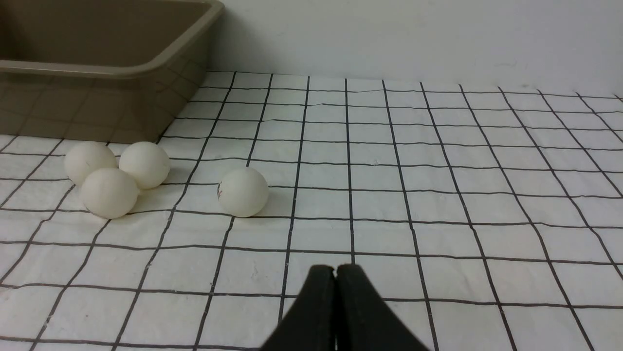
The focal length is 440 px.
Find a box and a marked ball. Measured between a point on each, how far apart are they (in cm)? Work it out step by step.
Box: pixel (107, 68), depth ≈ 36.8 cm
Marked ball: pixel (242, 192), depth ≈ 33.9 cm
Difference in the image plane ≈ 15.4 cm
Depth difference = 36.8 − 33.9 = 2.9 cm
Distance = √(difference in the image plane² + depth difference²) = √(15.4² + 2.9²) = 15.7 cm
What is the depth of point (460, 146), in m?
0.45
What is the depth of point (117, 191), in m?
0.34
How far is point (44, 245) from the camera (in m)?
0.33
